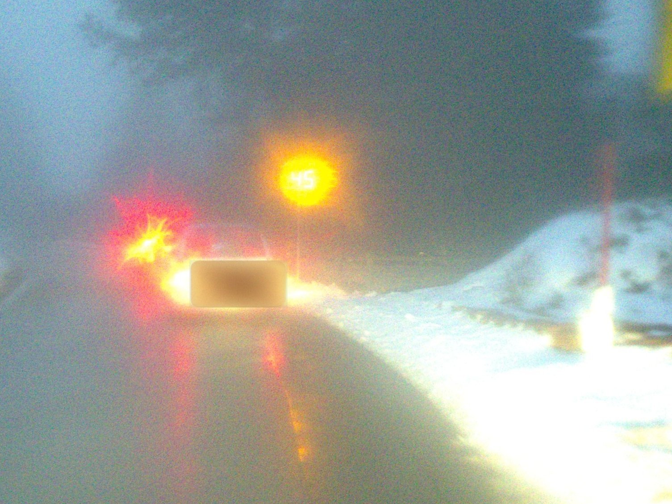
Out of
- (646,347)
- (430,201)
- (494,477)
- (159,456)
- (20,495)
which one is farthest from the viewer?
(430,201)

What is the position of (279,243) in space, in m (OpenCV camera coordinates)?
(-0.79, -0.13, 21.42)

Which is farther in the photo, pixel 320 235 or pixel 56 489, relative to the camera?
pixel 320 235

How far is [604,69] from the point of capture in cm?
814

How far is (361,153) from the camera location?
2954 centimetres

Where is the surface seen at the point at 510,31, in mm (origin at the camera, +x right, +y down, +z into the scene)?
(3068, -3866, 26991)

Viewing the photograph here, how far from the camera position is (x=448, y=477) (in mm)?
9133

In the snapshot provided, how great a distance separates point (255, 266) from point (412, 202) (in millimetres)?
6241

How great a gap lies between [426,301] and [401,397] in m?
9.67

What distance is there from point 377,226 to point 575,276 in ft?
23.8

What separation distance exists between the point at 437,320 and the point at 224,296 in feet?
13.0

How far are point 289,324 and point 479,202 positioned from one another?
6.69m

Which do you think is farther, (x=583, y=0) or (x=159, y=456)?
(x=159, y=456)

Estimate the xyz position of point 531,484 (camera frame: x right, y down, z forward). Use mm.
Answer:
(1096, 1297, 8604)

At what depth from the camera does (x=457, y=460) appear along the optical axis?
31.7 ft

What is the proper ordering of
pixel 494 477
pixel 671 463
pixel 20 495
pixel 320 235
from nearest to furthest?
pixel 671 463, pixel 20 495, pixel 494 477, pixel 320 235

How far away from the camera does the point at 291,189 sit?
104ft

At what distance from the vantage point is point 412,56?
2587cm

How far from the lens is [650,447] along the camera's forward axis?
8008 millimetres

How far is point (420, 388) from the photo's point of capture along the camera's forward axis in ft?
44.6

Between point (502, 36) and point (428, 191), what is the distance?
3.02 meters

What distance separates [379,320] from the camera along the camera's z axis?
20.3 metres

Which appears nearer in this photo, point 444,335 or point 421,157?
point 444,335
